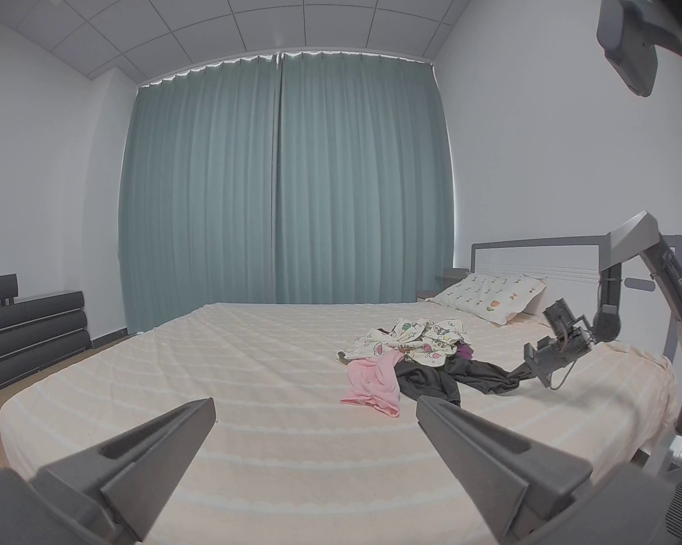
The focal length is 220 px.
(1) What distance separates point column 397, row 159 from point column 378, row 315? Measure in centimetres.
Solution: 147.5 centimetres
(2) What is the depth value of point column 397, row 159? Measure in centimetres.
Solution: 191.0 centimetres
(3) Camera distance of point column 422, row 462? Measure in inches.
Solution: 10.2 inches
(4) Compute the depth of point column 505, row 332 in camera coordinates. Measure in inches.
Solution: 34.2 inches
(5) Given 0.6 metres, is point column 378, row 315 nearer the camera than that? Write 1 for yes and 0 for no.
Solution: 0
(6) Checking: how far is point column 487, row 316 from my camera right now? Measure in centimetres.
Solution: 104.1 centimetres
